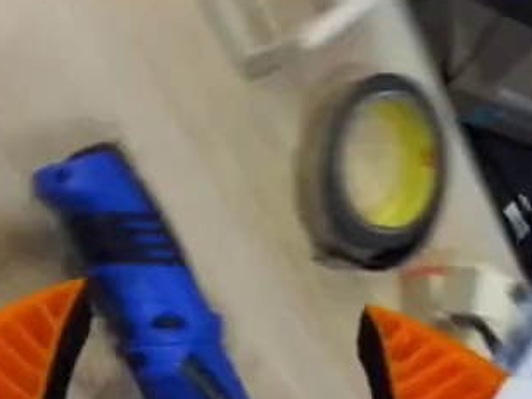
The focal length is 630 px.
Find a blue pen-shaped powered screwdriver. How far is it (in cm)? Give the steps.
Pixel: (166, 325)
Edges: (125, 358), (212, 311)
Apparent size = sqrt((212 - 125)**2 + (358 - 311)**2) = 99 px
Actual size ~ 4.8 cm
Distance = focal length * actual size / apparent size = 630 * 4.8 / 99 = 30.5 cm
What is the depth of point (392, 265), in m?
0.39
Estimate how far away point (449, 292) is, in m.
0.41
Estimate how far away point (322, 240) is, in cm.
37.8
